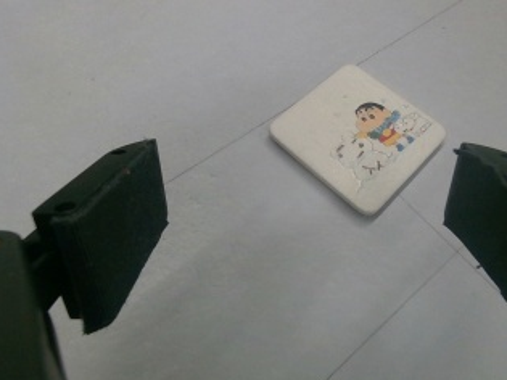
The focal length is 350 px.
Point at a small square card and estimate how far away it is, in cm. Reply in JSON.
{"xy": [353, 131], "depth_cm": 14.9}
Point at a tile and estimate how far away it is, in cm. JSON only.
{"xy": [457, 340], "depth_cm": 11.8}
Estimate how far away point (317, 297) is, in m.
0.12
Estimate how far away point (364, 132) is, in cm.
14.8
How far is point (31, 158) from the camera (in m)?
0.14
